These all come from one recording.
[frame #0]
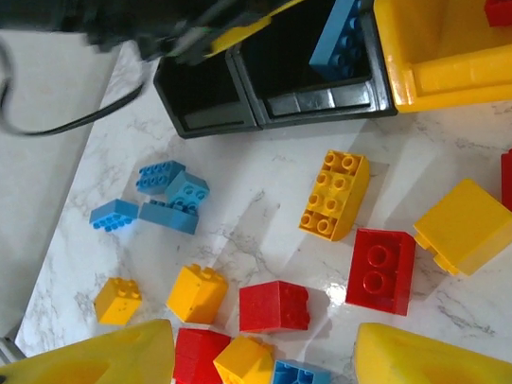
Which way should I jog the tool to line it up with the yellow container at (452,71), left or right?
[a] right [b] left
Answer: a
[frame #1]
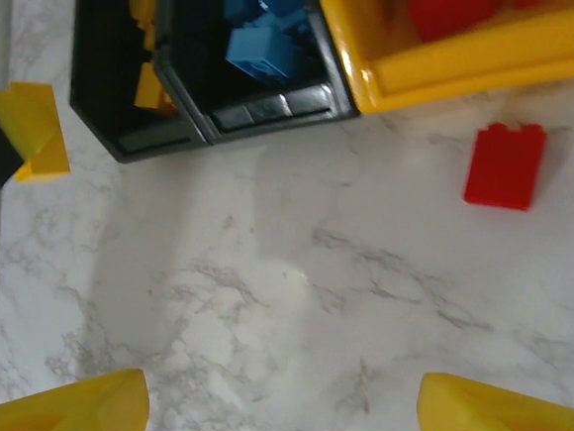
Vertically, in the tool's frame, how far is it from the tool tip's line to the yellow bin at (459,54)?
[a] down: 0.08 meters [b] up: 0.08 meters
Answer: b
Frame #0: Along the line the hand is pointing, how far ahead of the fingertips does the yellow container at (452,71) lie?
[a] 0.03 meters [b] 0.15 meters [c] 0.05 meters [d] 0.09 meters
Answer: b
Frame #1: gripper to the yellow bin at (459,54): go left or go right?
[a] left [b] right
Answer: b
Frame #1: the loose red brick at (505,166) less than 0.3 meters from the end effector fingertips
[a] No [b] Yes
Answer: b
